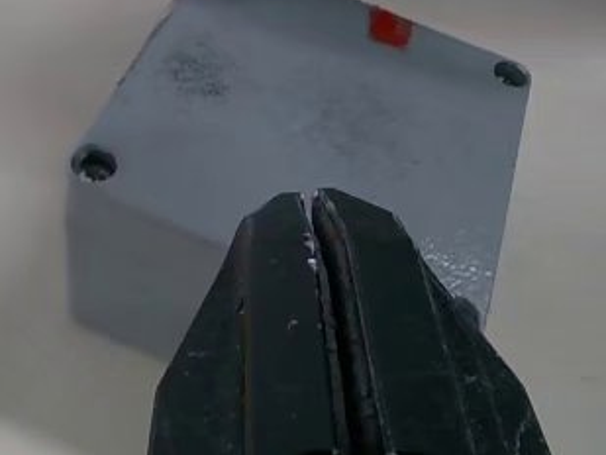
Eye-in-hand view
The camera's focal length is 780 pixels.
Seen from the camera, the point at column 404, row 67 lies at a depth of 15.7cm.
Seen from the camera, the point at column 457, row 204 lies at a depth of 14.2cm.
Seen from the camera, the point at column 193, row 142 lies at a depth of 14.0cm.
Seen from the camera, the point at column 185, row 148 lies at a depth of 13.9cm.
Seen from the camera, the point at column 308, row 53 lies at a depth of 15.4cm.
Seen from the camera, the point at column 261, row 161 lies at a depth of 14.1cm.
